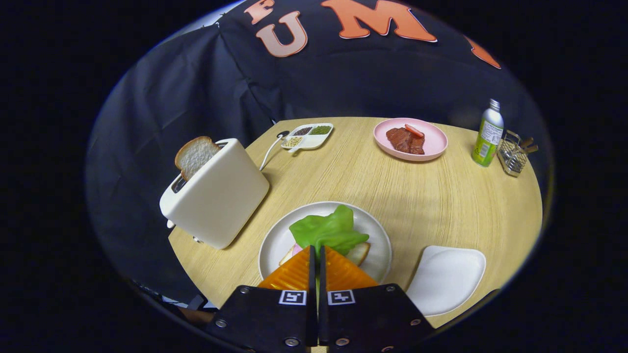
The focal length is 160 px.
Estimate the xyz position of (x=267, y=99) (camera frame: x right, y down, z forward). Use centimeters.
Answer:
(-31.8, -58.8, 83.0)

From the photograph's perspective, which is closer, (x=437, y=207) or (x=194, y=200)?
(x=194, y=200)

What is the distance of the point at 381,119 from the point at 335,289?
22.81 inches

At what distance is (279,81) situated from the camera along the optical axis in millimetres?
706

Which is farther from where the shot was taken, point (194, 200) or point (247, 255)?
point (247, 255)

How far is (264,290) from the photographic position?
2.43 inches

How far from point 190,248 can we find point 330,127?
62.4 cm

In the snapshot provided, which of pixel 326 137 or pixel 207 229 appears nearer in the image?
pixel 207 229

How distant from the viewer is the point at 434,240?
0.621 ft

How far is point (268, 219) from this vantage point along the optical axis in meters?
0.316

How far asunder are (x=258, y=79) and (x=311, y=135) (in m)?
0.676

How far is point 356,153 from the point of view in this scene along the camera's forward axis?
1.304ft

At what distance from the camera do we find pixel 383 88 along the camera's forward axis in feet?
1.551

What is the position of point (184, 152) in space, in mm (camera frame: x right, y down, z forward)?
(-236, -61, 204)

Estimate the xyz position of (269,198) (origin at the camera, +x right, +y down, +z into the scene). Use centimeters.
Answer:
(-11.5, 4.2, 36.2)

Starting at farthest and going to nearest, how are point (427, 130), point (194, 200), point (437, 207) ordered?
point (427, 130) → point (437, 207) → point (194, 200)

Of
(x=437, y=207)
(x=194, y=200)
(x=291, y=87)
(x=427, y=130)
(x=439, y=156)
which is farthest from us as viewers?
(x=291, y=87)

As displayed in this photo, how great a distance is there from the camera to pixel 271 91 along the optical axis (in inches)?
31.15

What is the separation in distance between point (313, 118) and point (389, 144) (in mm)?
399

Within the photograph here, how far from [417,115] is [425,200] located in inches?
17.53

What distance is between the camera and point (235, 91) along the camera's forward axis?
0.720 m

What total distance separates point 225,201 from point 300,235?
0.180m

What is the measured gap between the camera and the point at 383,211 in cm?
26.1
